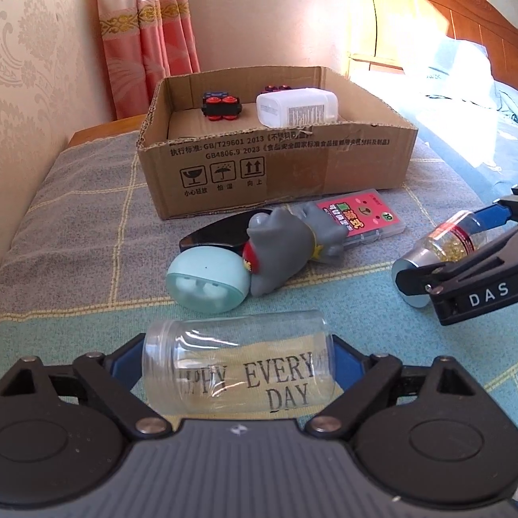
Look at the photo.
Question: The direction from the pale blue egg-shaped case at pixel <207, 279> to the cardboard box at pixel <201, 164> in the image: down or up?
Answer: up

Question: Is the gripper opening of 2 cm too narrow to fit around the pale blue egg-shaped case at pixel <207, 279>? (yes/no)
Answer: yes

